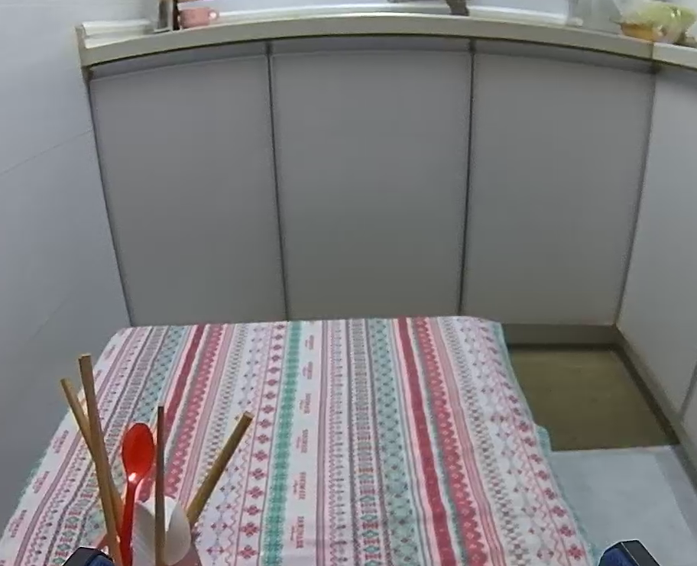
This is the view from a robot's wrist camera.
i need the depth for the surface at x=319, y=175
42.9 inches.
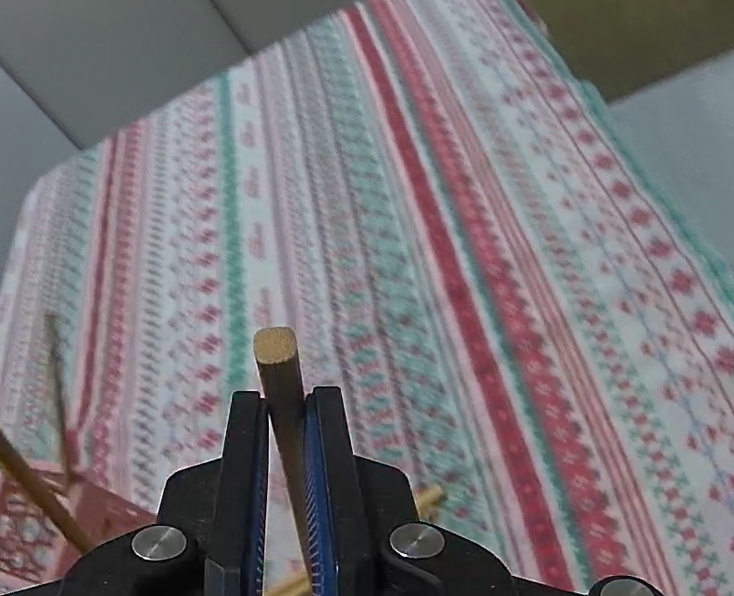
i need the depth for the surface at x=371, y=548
3.2 inches.
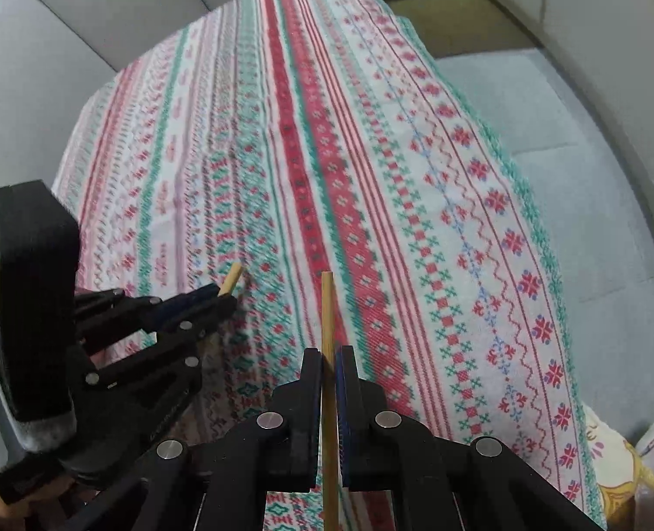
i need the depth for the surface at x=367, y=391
3.6 inches.
